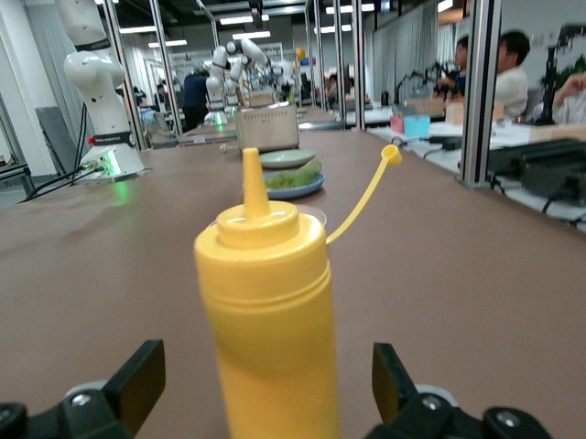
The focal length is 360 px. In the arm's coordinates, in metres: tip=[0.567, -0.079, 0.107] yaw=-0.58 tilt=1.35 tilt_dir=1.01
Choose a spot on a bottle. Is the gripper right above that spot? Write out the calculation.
Bottle: pixel (261, 260)
Where the gripper would land: (271, 349)
Offset right in the image ≈ 0.003 m
Offset up in the image ≈ -0.010 m, after correcting for the viewing angle (in raw pixels, the point is above the landing spot)
Image right, in the arm's axes = (cos(yaw), sin(yaw)) = (cos(-0.58), sin(-0.58)) = (0.836, -0.548)
Image up, in the arm's axes = (-sin(yaw), cos(yaw)) = (0.548, 0.836)
Move = offset right × image right + offset up × image up = 0.003 × (0.836, -0.548) + (-0.010) × (0.548, 0.836) = (-0.003, -0.010) m
New position = tip + move = (0.567, -0.079) + (-0.003, -0.010) = (0.564, -0.089) m
Length of the move = √((-0.003)² + (-0.010)²) = 0.010 m
Lined up (within 0.02 m)? 0.010 < 0.02, so yes
